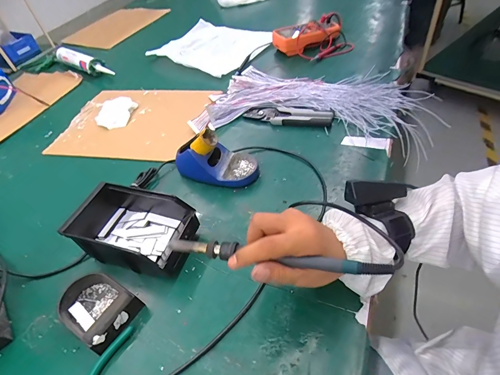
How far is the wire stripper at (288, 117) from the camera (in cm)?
66.2
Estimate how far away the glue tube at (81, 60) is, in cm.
93.5
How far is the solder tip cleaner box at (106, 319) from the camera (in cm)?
40.9
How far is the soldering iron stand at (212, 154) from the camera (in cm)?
55.6
